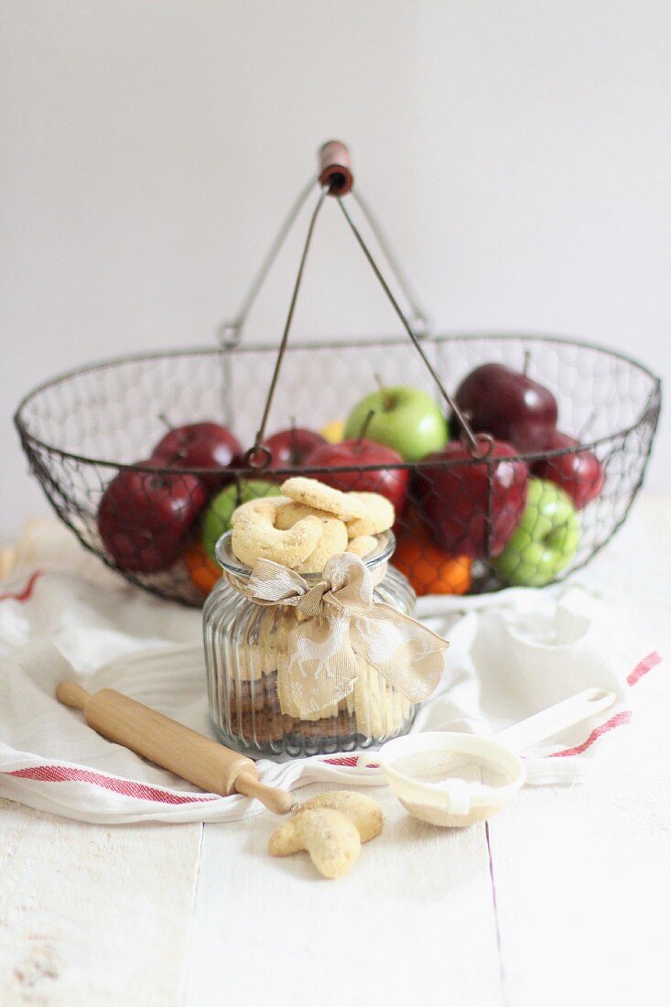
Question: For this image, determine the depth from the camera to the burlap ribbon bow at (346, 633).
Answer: 81.7 centimeters.

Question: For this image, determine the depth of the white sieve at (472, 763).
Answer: 83.0 centimeters.

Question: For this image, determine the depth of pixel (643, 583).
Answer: 109.4 centimeters.

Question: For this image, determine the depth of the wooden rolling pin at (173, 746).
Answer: 84.7 centimeters.

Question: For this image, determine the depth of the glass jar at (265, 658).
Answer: 83.9 centimeters.

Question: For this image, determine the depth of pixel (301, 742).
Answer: 85.4 centimeters.

